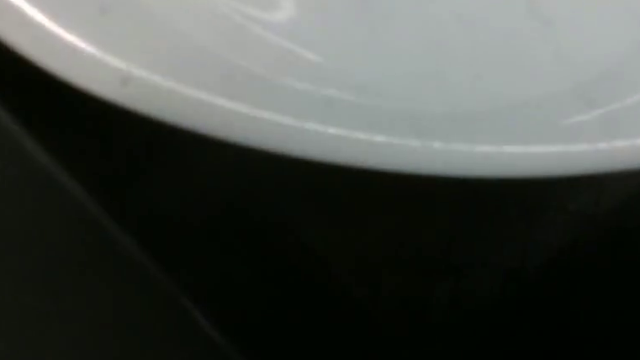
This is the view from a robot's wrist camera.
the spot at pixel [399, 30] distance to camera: 10.9 cm
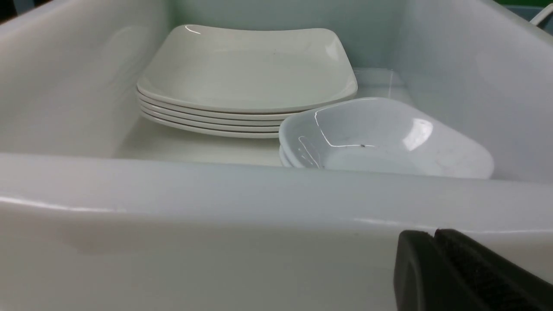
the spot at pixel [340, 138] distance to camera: 28.8 cm
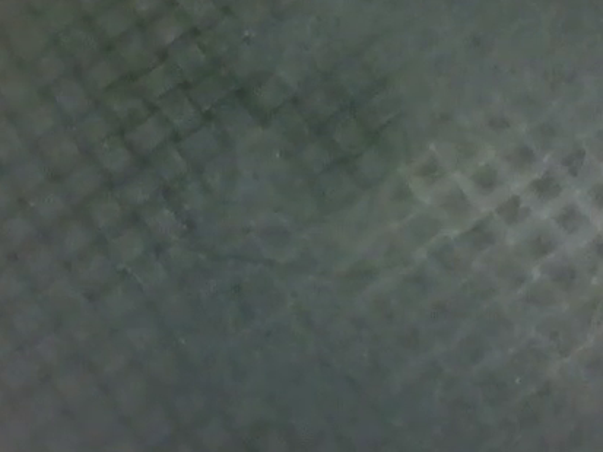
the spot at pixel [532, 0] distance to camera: 34.2 cm
